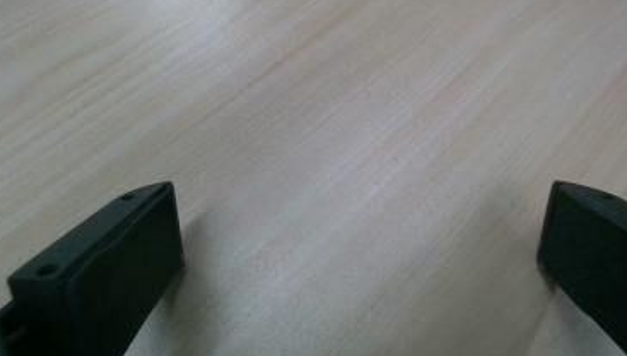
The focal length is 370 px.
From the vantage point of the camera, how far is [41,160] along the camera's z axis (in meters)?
0.113

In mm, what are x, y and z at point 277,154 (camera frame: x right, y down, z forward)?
(-11, -7, 113)

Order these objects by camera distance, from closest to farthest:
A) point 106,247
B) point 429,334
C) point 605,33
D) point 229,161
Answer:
1. point 106,247
2. point 429,334
3. point 229,161
4. point 605,33

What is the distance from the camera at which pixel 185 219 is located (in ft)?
0.343

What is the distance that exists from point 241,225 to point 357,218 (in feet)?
0.106

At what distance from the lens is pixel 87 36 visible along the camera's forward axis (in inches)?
5.34

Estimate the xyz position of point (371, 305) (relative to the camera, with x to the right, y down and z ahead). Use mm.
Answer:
(15, 32, 93)

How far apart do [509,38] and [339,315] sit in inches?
4.50

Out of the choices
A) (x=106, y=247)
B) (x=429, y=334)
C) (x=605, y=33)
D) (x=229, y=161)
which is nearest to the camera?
(x=106, y=247)

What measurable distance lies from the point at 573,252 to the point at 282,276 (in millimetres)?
66

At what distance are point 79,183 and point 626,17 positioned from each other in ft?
0.652

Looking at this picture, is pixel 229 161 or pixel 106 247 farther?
pixel 229 161

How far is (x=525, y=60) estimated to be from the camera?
0.417 ft

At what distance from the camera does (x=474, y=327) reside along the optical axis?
0.090 meters

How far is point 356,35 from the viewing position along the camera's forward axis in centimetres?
13.4

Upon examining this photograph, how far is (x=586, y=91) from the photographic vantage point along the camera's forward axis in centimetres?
12.1

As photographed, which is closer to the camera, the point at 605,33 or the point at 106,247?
the point at 106,247

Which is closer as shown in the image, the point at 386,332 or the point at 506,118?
the point at 386,332

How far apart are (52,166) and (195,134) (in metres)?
0.043

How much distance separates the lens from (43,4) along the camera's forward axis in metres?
0.143

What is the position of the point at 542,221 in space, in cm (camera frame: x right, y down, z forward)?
(6.4, 1.2, 10.2)

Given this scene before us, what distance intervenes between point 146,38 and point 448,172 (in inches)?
4.52

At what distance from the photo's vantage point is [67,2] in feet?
0.471
